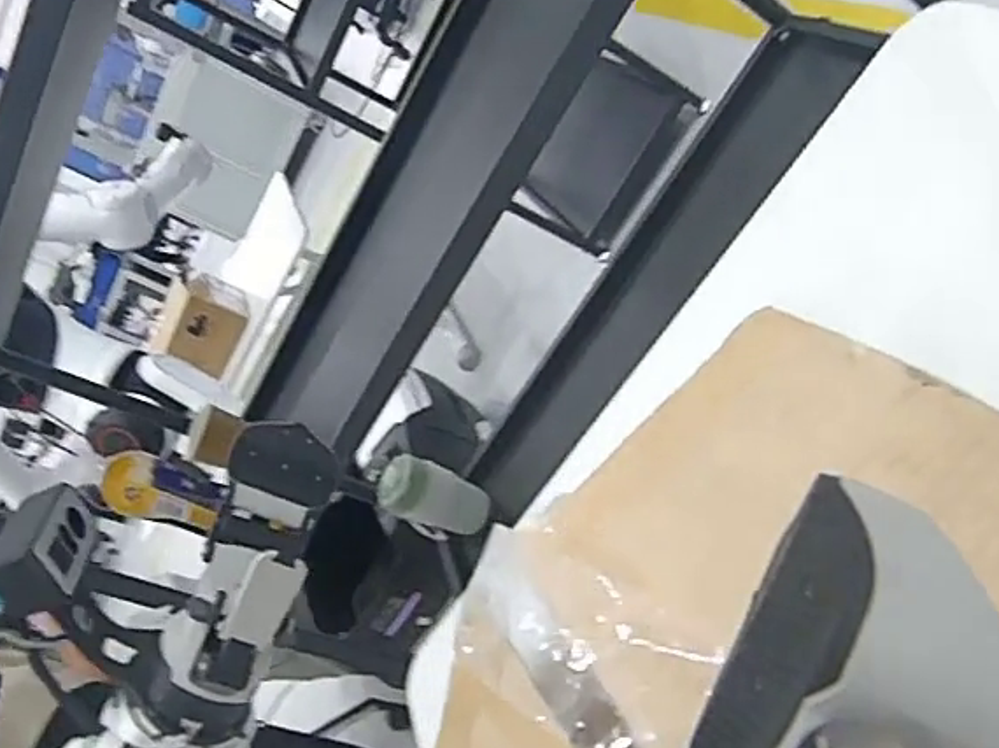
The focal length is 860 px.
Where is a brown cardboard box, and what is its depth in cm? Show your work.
Pixel: (204, 317)
Edges: (185, 363), (217, 282)
Apparent size = sqrt((217 - 185)^2 + (363 - 282)^2) = 87 px
Real size ≈ 16.7 cm
Depth = focal length * real size / apparent size = 860 * 16.7 / 87 = 165.1 cm
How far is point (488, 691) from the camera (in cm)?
32.4
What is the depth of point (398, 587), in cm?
150.9
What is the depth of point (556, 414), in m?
1.107
